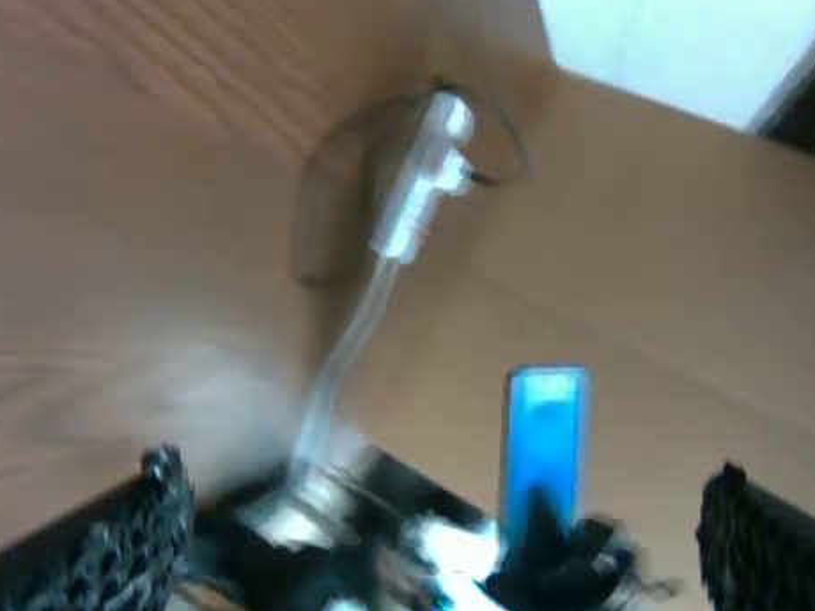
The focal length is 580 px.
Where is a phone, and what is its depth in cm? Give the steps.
Position in the image: (546, 388)
Endpoints: (504, 452), (583, 457)
Apparent span = sqrt((583 - 504)^2 + (457 - 452)^2) = 79 px
Real span ≈ 6.3 cm
Depth = focal length * real span / apparent span = 580 * 6.3 / 79 = 46.3 cm
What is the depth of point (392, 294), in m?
0.858
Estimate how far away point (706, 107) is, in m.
0.941
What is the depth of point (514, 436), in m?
0.449
